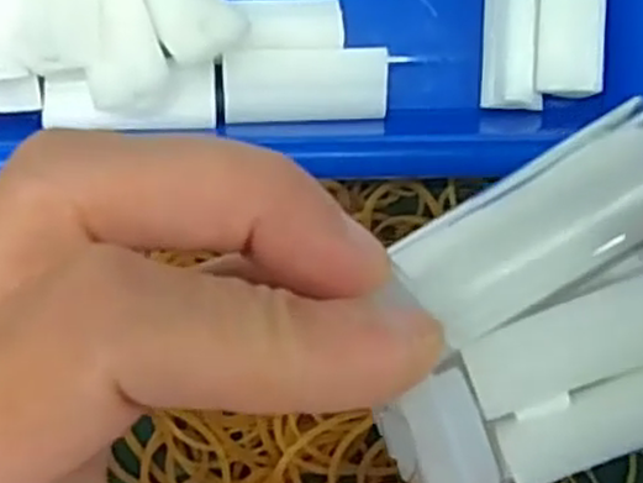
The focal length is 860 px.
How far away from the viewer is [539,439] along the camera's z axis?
11.9 centimetres

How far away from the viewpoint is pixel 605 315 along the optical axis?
4.55 inches

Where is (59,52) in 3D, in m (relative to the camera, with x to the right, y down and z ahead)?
(-0.065, -0.047, 0.215)

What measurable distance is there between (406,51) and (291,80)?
38mm

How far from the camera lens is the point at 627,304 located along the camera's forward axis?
11.5 cm

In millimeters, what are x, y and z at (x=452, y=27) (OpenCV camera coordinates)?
(39, -63, 253)

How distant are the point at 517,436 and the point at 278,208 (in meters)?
0.04

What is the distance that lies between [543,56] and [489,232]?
0.426 ft

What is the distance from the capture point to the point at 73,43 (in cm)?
21.6

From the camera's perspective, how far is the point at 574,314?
0.381 feet

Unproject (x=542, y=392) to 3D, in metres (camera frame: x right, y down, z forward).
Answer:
(0.030, 0.020, 0.118)

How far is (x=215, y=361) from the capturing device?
9.7 centimetres

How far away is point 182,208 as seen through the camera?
0.372 feet

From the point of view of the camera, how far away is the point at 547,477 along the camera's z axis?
0.392 ft

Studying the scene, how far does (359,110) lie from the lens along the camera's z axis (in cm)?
24.5
